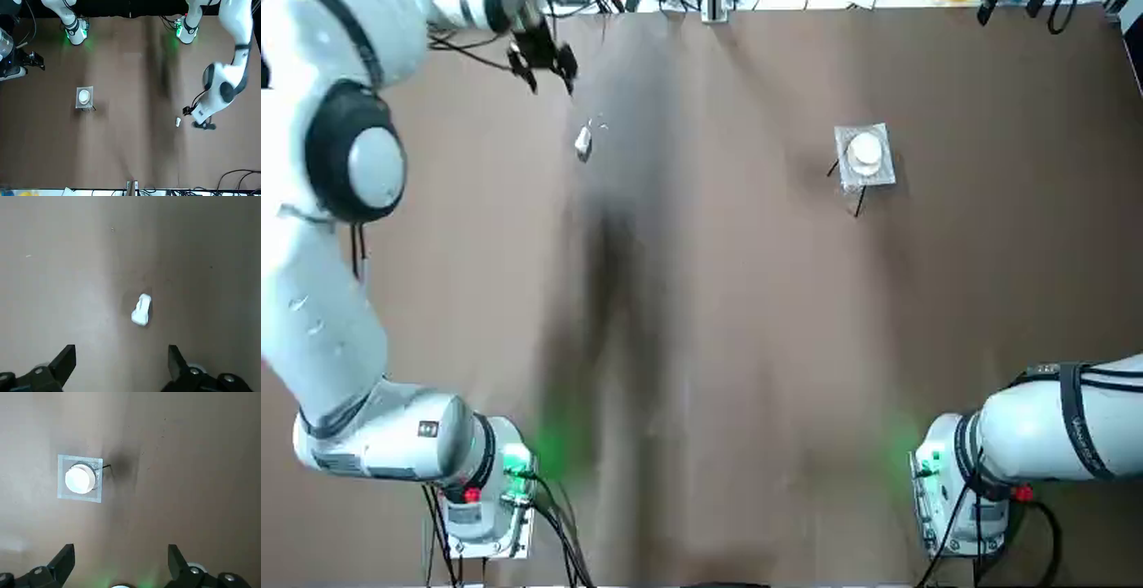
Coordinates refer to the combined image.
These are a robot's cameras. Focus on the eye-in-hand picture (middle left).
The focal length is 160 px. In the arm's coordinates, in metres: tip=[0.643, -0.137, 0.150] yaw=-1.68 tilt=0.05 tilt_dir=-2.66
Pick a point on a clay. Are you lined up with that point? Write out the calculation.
Clay: pixel (142, 309)
Where the gripper would land: (125, 309)
Error right in the picture: about 0.030 m
Error up in the picture: about 0.002 m
Picture right, in the arm's axes = (cos(yaw), sin(yaw)) = (cos(-1.68), sin(-1.68)) = (-0.109, -0.994)
Picture up, in the arm's axes = (-sin(yaw), cos(yaw)) = (0.994, -0.109)
Move = error right * picture right + error up * picture up = 0.030 * (-0.109, -0.994) + 0.002 * (0.994, -0.109) = (-0.001, -0.030) m
Target = tip + move = (0.643, -0.137) + (-0.001, -0.030) = (0.642, -0.167) m
Length of the move = sqrt((-0.001)^2 + (-0.030)^2) = 0.030 m
Lined up (within 0.02 m)? 0.030 >= 0.02, so no
